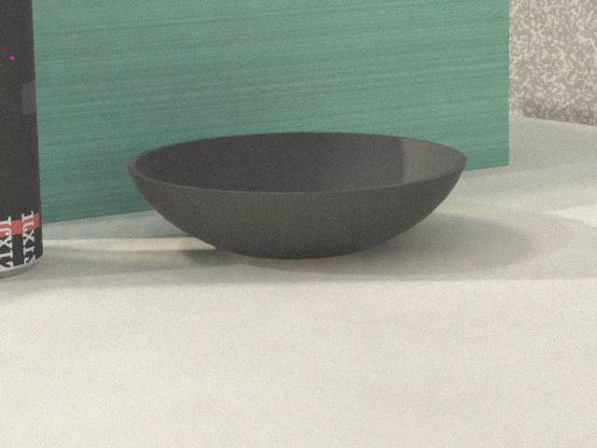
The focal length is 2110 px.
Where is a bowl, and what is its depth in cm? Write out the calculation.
Location: (297, 171)
Edges: (143, 195), (447, 195)
Size in pixels = 447 − 143 = 304 px
Actual size ≈ 11.6 cm
Distance from the camera = focal length × actual size ÷ size in pixels = 2110 × 11.6 ÷ 304 = 80.5 cm
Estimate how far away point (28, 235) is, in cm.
78.7
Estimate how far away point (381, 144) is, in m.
0.881
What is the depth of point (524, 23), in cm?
363.7
